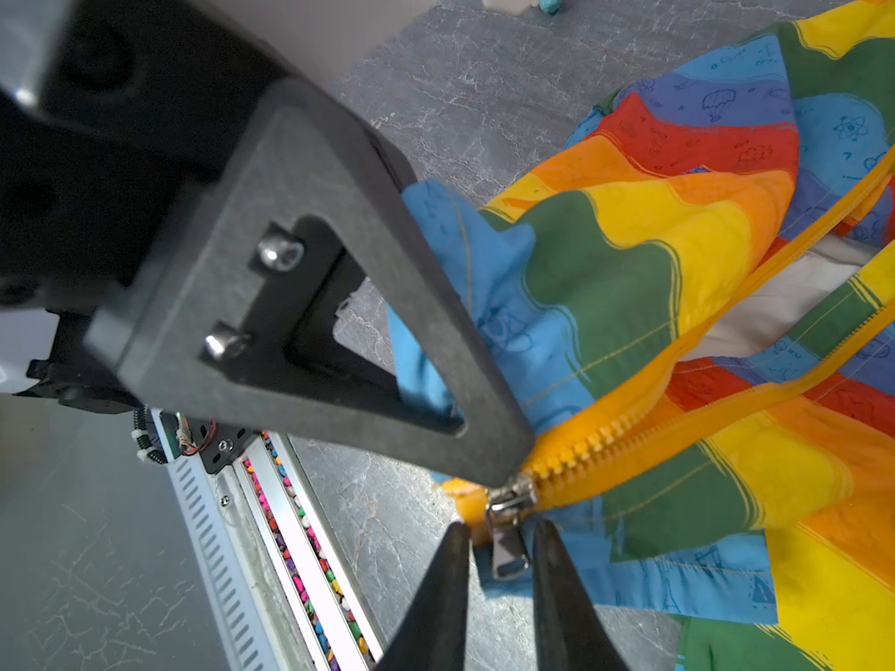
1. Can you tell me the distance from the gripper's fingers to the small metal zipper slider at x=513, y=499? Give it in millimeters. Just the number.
16
